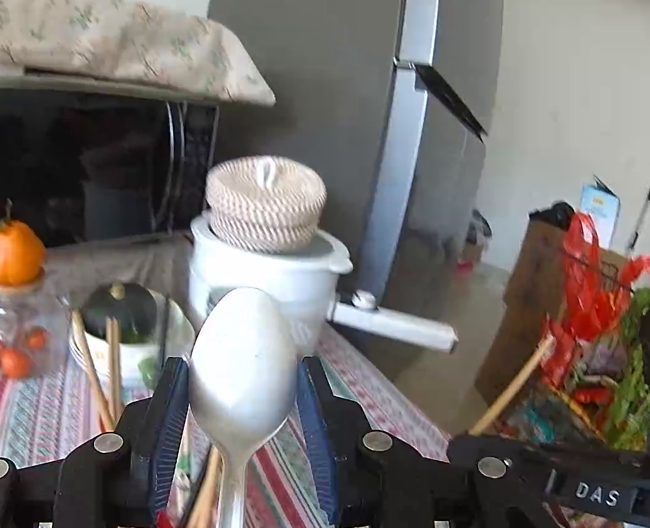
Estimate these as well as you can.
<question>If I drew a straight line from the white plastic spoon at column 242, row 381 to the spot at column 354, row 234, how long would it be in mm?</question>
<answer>654 mm.</answer>
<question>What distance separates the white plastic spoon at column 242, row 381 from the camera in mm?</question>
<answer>108 mm.</answer>
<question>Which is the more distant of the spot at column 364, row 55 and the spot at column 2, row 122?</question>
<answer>The spot at column 364, row 55.</answer>
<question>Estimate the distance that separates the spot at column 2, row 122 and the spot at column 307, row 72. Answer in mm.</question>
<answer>586 mm.</answer>
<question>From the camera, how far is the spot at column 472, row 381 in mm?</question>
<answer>1314 mm.</answer>
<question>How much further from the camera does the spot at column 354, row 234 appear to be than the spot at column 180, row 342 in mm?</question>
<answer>296 mm.</answer>
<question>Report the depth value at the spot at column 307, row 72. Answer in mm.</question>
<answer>738 mm.</answer>
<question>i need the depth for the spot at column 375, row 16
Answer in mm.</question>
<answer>636 mm.</answer>
